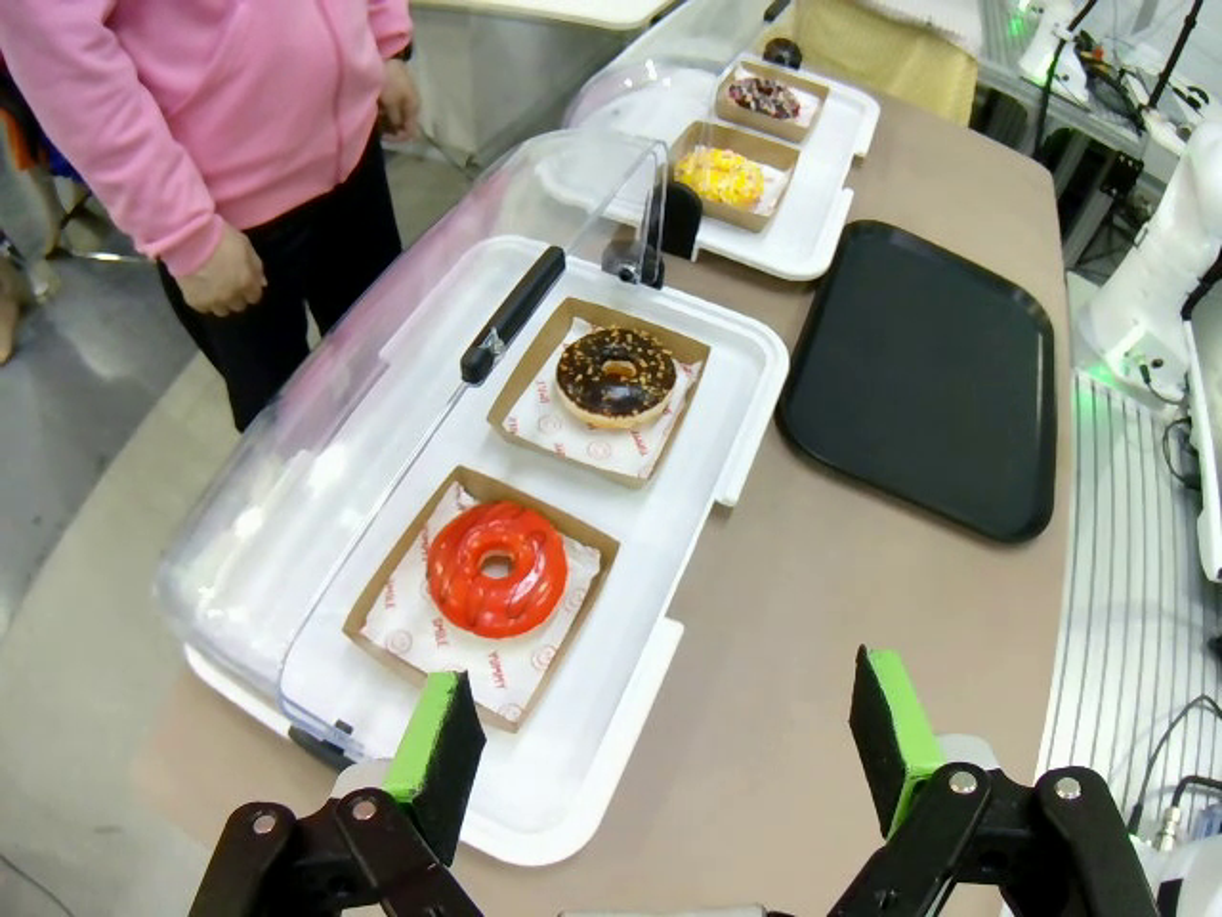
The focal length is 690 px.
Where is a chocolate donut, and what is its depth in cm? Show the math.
Location: (617, 371)
Edge pixels: (556, 373), (674, 382)
Span in the image = √((674 - 556)² + (382 - 373)²) = 118 px
True span ≈ 9.2 cm
Distance = focal length · true span / span in the image = 690 · 9.2 / 118 = 53.8 cm
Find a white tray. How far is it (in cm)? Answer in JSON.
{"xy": [795, 247], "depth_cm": 66.4}
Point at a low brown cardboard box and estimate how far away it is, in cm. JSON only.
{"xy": [766, 151], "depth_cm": 73.3}
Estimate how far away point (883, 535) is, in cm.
50.8
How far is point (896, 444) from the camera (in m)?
0.554
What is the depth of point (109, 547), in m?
1.383
